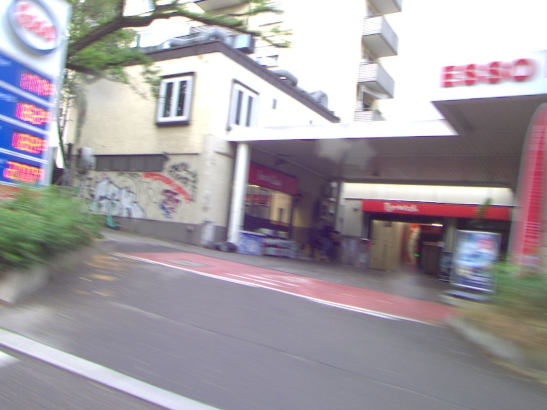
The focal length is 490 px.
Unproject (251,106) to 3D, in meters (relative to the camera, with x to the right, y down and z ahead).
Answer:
(-0.92, -3.98, 20.72)

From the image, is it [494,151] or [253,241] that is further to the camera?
[253,241]

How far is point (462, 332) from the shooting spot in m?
7.42

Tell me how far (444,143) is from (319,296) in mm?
9344

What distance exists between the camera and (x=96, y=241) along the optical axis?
11.0 metres

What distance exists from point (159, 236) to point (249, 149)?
15.8 feet

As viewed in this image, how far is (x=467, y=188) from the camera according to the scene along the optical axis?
1005 inches

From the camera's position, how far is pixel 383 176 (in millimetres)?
24514

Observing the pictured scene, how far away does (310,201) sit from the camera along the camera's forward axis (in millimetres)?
25740

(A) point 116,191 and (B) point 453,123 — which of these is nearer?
(B) point 453,123

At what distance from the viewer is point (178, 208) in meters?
18.7

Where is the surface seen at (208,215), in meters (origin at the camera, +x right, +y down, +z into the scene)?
(-2.48, 0.38, 18.36)

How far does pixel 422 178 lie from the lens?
23967 millimetres

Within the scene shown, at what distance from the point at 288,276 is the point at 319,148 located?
8.44m

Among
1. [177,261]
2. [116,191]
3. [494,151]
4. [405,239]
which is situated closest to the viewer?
[177,261]

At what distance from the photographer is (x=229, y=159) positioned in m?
19.4

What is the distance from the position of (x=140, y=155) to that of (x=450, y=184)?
14641mm

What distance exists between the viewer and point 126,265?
33.4ft

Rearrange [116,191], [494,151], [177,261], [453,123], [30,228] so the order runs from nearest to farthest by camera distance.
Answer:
[30,228]
[177,261]
[453,123]
[494,151]
[116,191]

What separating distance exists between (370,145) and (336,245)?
25.5 feet

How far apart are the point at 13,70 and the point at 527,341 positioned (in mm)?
8386

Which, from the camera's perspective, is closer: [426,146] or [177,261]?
[177,261]

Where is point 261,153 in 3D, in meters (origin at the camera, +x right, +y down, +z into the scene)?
(-0.54, -2.13, 21.25)
